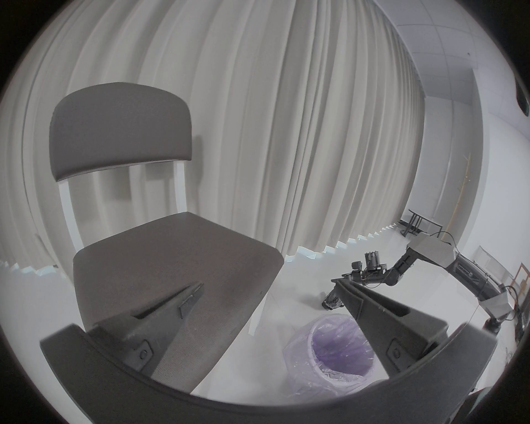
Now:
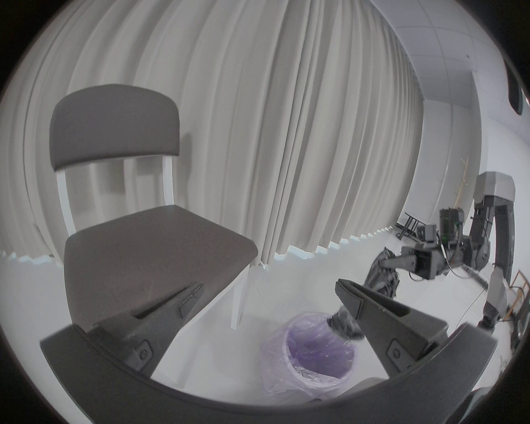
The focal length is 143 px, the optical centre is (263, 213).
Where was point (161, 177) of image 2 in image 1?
[171, 183]
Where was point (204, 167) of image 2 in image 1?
[217, 171]
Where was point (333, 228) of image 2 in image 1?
[341, 228]
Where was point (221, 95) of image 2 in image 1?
[232, 95]
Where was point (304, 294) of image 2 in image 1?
[317, 295]
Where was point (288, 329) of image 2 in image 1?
[311, 334]
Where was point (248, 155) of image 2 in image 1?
[261, 158]
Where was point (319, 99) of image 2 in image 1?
[328, 99]
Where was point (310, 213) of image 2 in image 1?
[319, 214]
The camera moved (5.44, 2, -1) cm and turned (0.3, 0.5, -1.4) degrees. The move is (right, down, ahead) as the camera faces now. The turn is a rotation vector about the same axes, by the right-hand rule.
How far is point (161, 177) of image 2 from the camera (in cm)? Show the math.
Same point in image 1: (171, 183)
Lens distortion: too large to triangulate
Depth by eye ~ 48.3 cm
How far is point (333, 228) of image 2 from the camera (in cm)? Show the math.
Same point in image 1: (341, 228)
Lens distortion: too large to triangulate
Depth by eye ~ 106.9 cm
